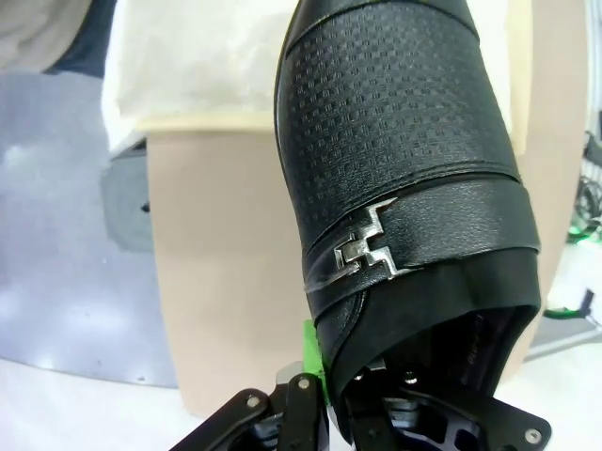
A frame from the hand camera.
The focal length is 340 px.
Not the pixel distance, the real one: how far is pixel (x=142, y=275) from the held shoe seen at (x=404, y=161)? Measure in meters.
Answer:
1.381 m.
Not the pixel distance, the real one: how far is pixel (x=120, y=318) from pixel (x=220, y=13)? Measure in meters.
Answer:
1.430 m.
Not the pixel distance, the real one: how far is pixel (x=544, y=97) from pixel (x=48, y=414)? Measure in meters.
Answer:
2.595 m.
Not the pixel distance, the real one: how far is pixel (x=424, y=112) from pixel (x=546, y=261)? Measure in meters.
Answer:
0.496 m.
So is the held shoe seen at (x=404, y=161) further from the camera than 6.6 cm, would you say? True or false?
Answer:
True.
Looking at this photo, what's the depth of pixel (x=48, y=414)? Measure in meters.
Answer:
1.488 m.
